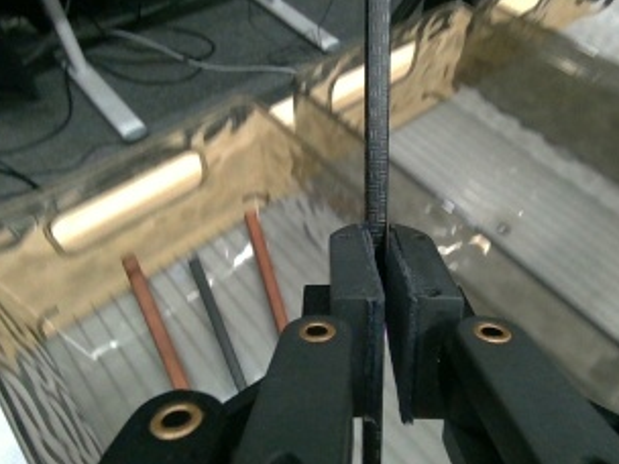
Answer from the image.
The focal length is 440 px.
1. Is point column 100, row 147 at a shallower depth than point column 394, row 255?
no
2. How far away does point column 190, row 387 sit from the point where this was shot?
22.3 cm
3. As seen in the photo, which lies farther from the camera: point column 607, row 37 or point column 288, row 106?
point column 607, row 37
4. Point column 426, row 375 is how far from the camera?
7.8 cm
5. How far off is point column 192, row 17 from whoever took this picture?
160.9 cm
